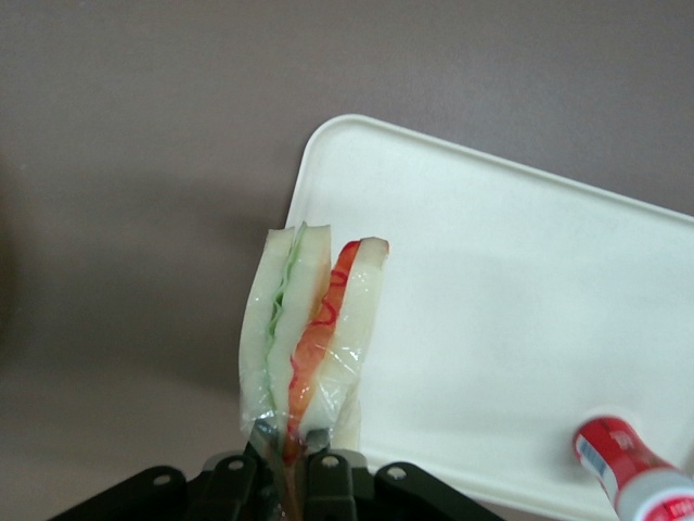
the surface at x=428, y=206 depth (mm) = 304
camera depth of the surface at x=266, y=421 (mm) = 133
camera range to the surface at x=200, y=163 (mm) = 302
